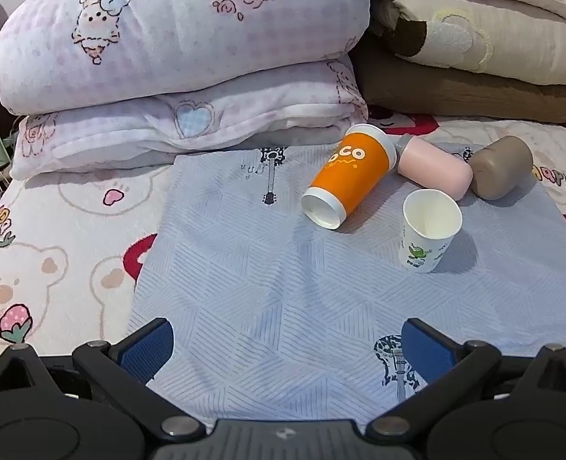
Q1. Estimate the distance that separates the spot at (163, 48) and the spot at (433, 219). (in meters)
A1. 0.416 m

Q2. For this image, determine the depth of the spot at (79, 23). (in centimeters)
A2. 39.7 cm

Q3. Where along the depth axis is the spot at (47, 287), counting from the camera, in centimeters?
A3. 43.1 cm

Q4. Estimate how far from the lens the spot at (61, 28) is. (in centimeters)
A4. 39.4 cm

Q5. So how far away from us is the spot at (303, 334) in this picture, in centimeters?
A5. 36.2 cm

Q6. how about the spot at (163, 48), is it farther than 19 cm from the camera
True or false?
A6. True

